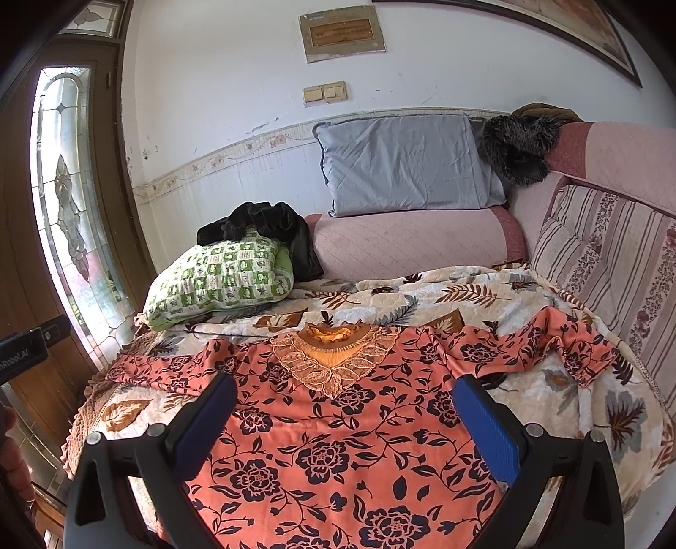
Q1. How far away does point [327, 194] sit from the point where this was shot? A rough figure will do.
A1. 102 centimetres.

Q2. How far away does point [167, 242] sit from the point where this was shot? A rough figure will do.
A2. 114 centimetres.

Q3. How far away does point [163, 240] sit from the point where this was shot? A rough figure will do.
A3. 114 centimetres.

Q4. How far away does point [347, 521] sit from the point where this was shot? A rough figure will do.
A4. 23 centimetres.

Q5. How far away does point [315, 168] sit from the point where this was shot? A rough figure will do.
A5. 97 centimetres.

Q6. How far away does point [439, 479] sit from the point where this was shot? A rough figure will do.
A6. 25 centimetres.

